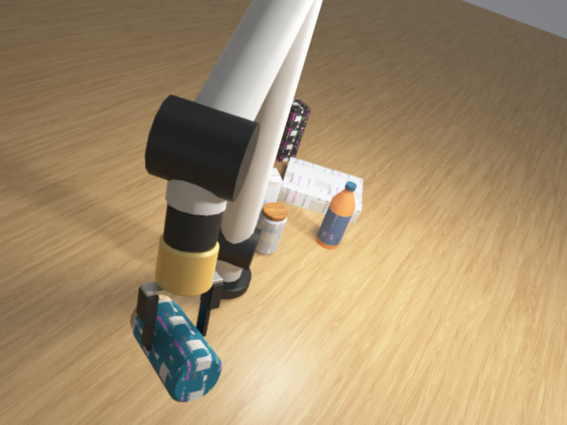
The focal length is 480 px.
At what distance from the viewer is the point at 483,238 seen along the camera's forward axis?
1.643 meters

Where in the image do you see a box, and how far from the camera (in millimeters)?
(293, 131), 1623 millimeters

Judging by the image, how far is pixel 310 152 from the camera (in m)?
1.798

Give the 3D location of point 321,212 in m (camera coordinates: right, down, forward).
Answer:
(0.119, 0.001, 1.508)

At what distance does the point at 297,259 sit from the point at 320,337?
25.6cm

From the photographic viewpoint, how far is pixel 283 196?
149.4 centimetres

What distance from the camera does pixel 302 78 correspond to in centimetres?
234.5

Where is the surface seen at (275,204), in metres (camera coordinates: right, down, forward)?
(-0.021, -0.021, 1.259)

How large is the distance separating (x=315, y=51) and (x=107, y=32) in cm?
113.3

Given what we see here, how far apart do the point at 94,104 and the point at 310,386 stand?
4.045 feet

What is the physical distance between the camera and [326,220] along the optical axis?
1.345m

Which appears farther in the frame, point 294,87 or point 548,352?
point 548,352

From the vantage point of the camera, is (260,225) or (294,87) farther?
(260,225)

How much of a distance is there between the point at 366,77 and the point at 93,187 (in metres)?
1.723

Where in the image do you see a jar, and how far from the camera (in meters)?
[271,227], 1.232 meters

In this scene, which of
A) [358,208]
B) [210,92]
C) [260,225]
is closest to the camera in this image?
[210,92]

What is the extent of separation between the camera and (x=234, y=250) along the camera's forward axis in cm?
105.9

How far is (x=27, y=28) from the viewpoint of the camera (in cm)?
202.0

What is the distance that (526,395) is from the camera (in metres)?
1.158
